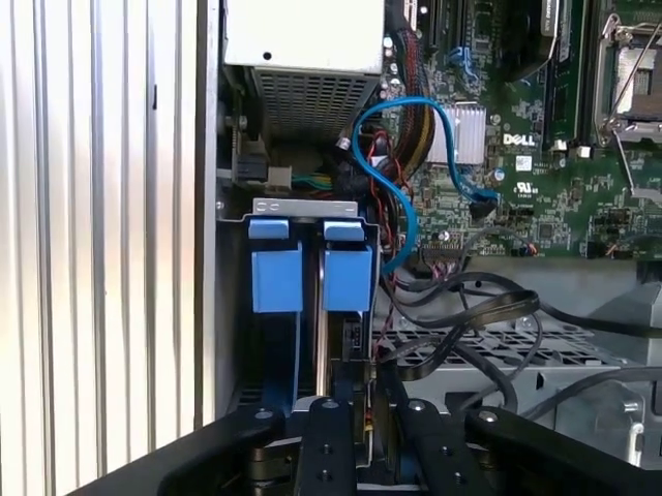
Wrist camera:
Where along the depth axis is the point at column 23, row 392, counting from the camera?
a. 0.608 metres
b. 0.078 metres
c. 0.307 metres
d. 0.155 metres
c
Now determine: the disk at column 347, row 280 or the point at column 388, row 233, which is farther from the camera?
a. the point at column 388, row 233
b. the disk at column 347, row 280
a
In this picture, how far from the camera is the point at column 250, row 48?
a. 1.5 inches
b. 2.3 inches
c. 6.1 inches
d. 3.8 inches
c
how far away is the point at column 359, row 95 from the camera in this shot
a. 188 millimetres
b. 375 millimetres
a
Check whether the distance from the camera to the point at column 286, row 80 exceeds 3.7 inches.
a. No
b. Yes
b
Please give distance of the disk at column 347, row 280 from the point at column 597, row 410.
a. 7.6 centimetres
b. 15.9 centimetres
b
